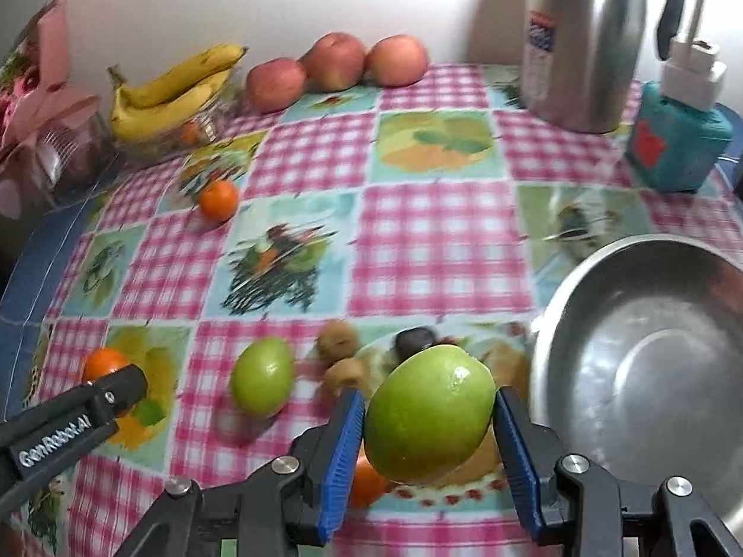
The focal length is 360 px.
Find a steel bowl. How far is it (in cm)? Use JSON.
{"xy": [673, 369], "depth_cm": 20.2}
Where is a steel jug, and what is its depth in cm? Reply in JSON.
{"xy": [590, 15], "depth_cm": 22.2}
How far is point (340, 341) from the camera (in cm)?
20.4
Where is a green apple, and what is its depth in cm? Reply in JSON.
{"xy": [430, 420], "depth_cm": 9.8}
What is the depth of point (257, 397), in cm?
18.0
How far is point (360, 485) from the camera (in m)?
0.157
